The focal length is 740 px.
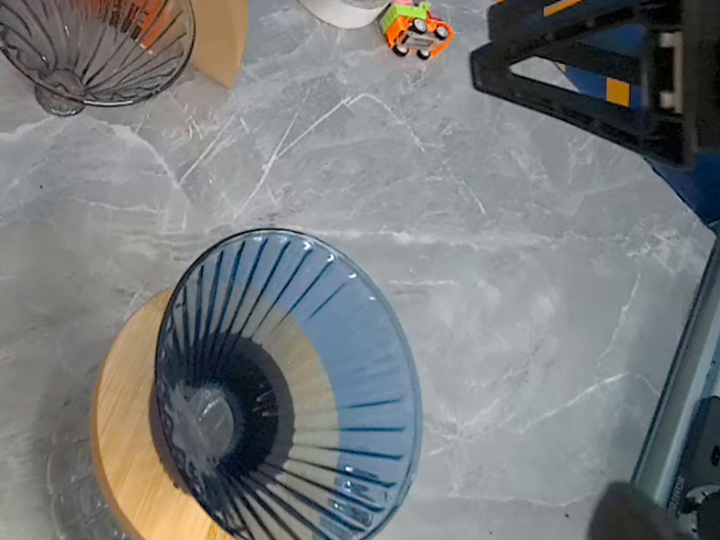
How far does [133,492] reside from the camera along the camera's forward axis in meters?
0.268

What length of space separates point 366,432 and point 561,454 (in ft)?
0.911

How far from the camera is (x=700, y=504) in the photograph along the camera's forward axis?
1.807 feet

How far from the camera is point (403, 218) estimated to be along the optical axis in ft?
1.717

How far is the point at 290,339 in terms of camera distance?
0.990 feet

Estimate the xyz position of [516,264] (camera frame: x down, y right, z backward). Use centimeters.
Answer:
(-0.9, 10.6, -56.6)

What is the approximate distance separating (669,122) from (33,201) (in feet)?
1.000

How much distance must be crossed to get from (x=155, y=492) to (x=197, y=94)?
26.3 cm

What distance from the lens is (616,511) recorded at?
10.6 cm

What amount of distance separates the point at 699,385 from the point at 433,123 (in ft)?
0.866

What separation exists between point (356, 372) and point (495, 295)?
0.887 ft

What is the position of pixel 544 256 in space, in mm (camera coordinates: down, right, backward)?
(-15, 130, -584)

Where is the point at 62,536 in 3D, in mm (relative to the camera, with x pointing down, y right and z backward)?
(111, -139, -349)

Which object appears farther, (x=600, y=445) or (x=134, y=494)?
(x=600, y=445)

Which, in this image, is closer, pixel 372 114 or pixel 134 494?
pixel 134 494

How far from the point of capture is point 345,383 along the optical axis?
295mm

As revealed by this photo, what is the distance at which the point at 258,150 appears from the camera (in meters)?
0.474

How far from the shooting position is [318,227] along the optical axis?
481 millimetres

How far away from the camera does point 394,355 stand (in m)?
0.283

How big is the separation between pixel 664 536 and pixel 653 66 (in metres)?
0.207
